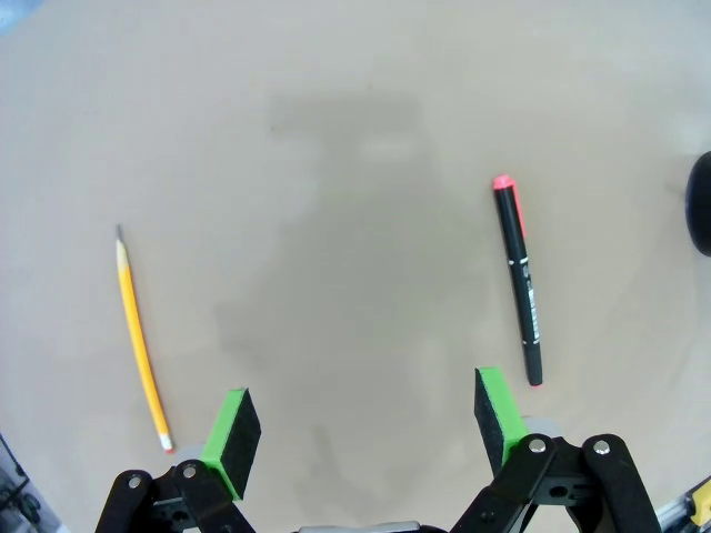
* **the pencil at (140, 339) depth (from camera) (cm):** 22.7
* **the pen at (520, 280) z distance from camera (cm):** 21.9
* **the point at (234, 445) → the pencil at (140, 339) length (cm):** 14.7
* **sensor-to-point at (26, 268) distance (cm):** 21.8
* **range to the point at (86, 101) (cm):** 19.6
